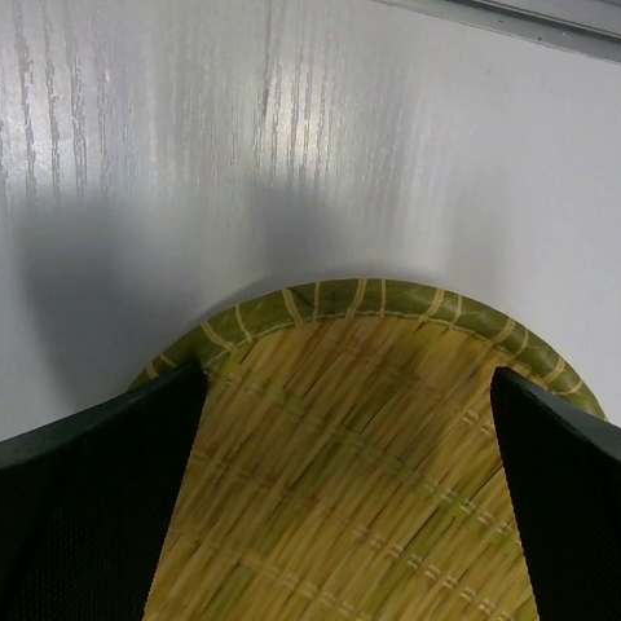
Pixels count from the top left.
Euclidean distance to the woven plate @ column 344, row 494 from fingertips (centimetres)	4.9
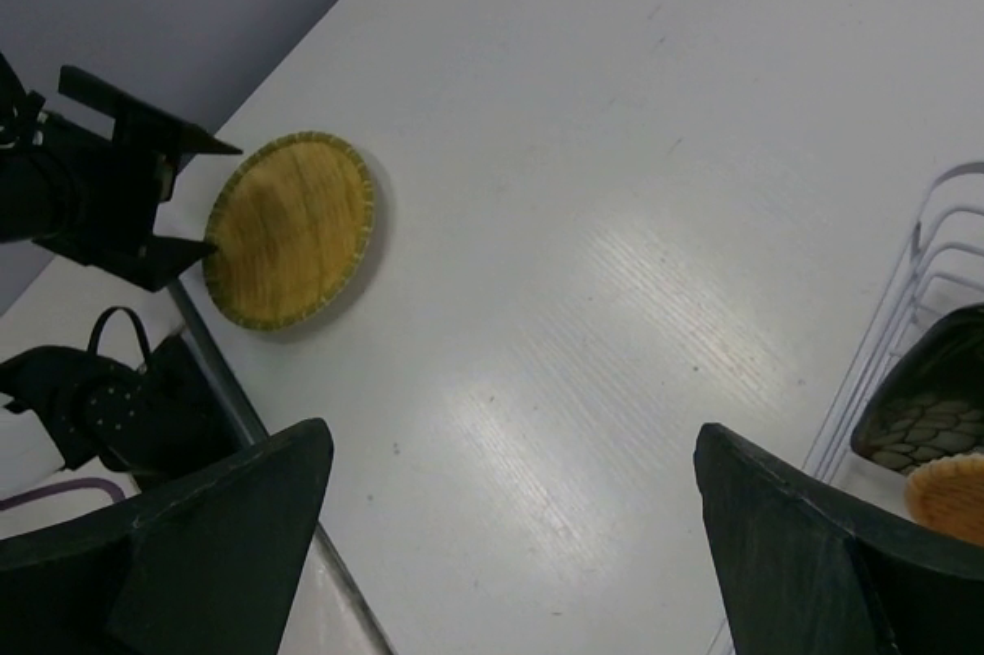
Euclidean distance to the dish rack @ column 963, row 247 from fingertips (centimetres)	34.0
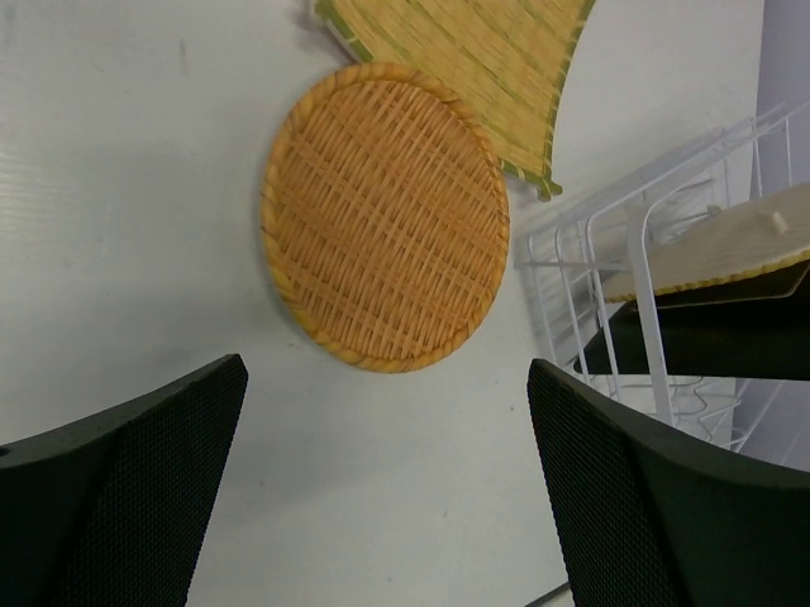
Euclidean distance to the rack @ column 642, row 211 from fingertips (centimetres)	20.4
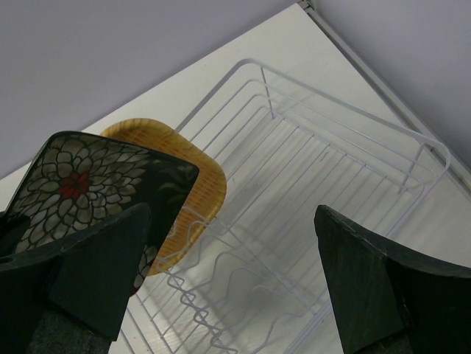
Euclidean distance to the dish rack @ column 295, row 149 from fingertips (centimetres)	33.1
